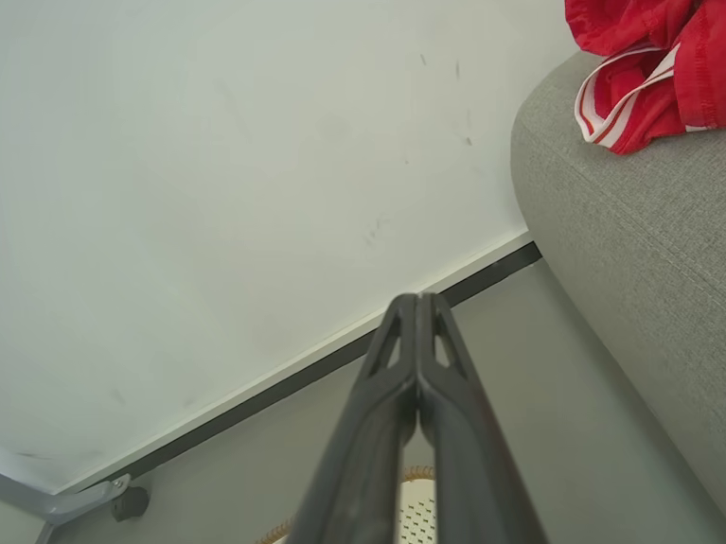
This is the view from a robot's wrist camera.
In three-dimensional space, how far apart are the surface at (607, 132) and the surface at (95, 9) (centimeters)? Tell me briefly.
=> The Euclidean distance from the surface at (607, 132) to the surface at (95, 9) measures 55.8 cm.
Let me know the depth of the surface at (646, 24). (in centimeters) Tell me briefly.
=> The distance between the lens and the surface at (646, 24) is 27.2 cm.
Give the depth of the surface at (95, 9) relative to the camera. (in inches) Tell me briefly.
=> In camera coordinates, the surface at (95, 9) has a depth of 22.1 in.
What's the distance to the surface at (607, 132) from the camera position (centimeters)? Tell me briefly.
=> The depth of the surface at (607, 132) is 29.6 cm.
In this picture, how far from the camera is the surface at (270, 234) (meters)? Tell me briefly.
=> The depth of the surface at (270, 234) is 0.717 m.
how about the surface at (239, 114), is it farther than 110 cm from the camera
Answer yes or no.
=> No.
